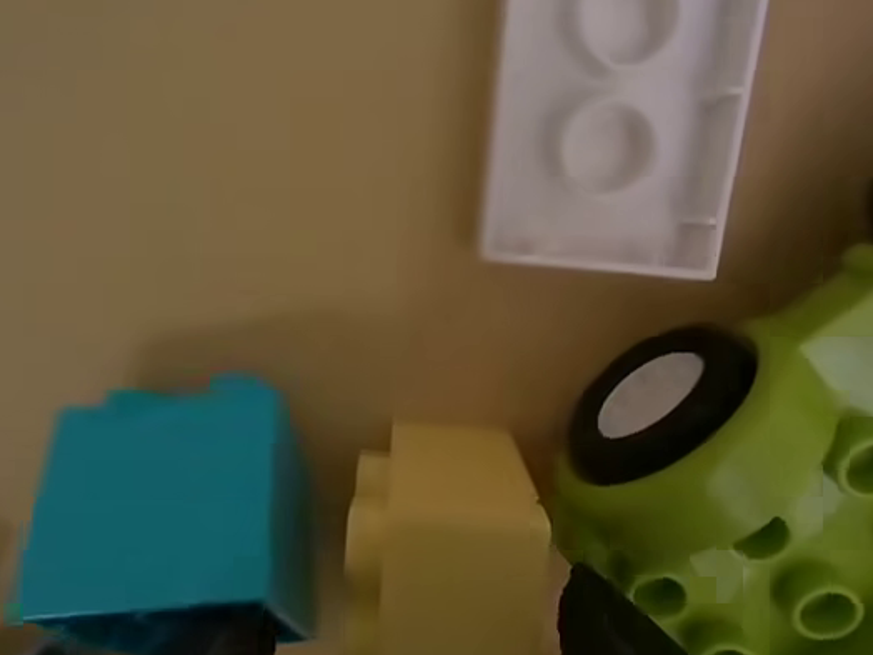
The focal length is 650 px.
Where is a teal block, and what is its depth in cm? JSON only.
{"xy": [164, 505], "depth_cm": 8.2}
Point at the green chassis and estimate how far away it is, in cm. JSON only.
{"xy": [797, 547], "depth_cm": 8.4}
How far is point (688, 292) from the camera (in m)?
0.103
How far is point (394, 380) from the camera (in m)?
0.107
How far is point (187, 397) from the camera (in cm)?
9.1
